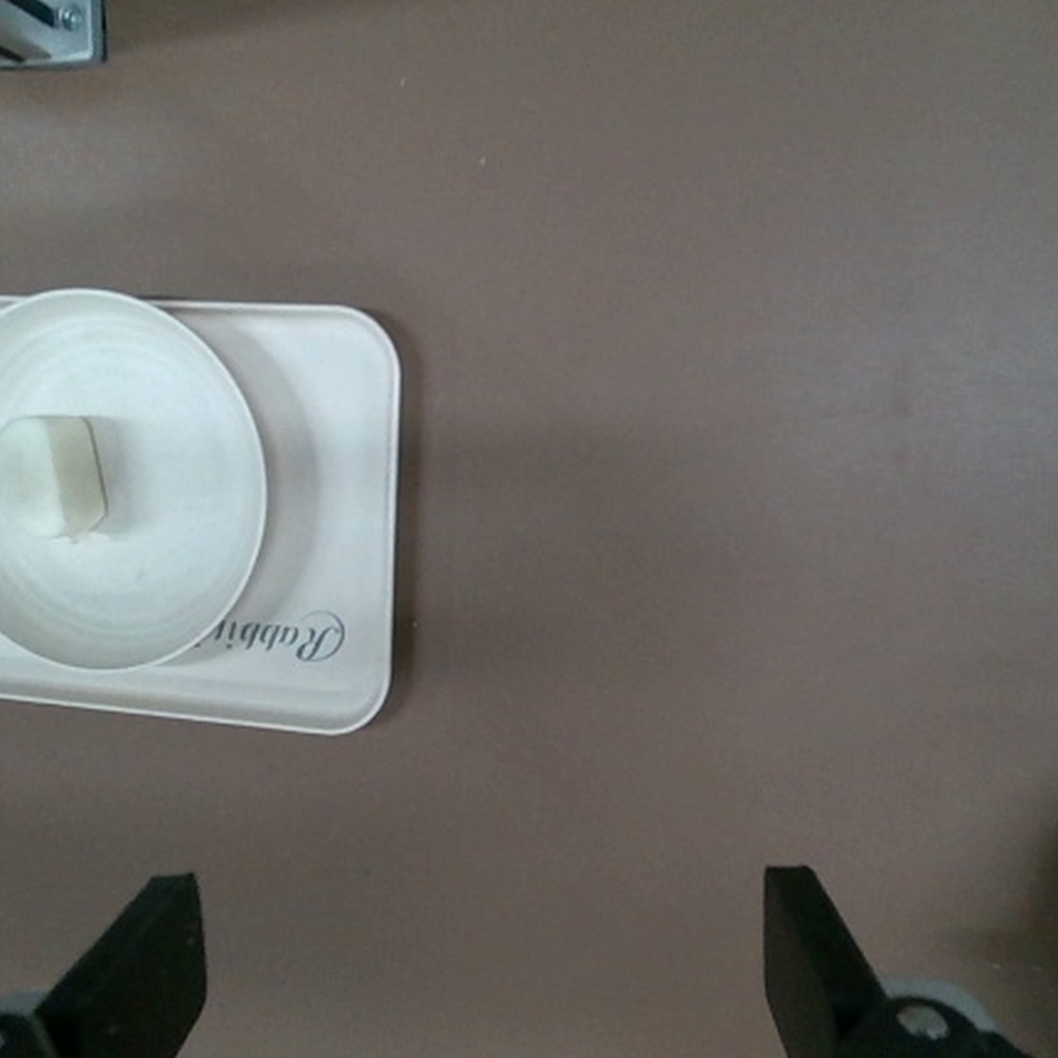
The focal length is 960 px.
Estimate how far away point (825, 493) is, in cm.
45.2
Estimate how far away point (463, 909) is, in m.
0.510
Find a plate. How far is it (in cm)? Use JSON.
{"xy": [175, 562], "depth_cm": 51.2}
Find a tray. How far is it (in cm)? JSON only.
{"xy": [335, 510], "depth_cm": 49.3}
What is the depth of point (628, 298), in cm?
45.7
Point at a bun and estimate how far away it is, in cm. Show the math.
Position in the image: (50, 478)
Edge pixels: (37, 417), (57, 538)
Span in pixels = √((57 - 37)² + (538 - 417)²) = 123 px
Real span ≈ 6.5 cm
Depth = focal length × real span / span in pixels = 960 × 6.5 / 123 = 50.7 cm
